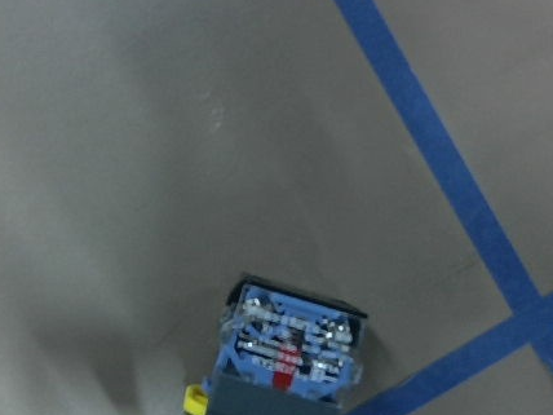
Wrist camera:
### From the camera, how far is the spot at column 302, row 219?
The camera is 18.0 cm from the spot at column 302, row 219.

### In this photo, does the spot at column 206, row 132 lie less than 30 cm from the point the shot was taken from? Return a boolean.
True

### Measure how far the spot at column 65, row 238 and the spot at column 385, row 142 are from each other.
Close to 9.9 cm.

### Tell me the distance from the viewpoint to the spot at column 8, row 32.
The depth is 17.2 cm.

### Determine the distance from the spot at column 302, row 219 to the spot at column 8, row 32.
I'd say 10.1 cm.

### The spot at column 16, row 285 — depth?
About 17.3 cm.

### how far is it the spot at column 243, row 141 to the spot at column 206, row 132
Best guess: 1.1 cm.

